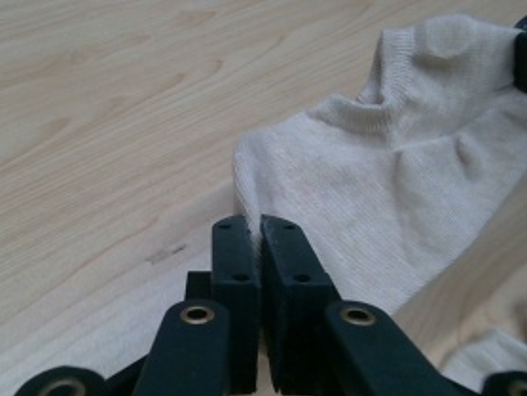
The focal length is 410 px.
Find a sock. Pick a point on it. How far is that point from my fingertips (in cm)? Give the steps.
Where the fingertips would meet: at (249, 235), depth ~ 11.2 cm
Sock: at (389, 167), depth ~ 15.7 cm
Ahead = object depth - fingertip depth = 15.7 - 11.2 = 4.5 cm
Right of the fingertips ~ 5.8 cm
Down from the fingertips ~ -2.5 cm
Straight-line distance = sqrt(ahead**2 + right**2 + down**2) = sqrt(4.5**2 + 5.8**2 + (-2.5)**2) = 7.8 cm
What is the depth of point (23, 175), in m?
0.211
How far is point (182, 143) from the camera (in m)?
0.234
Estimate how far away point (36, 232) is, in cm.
18.9
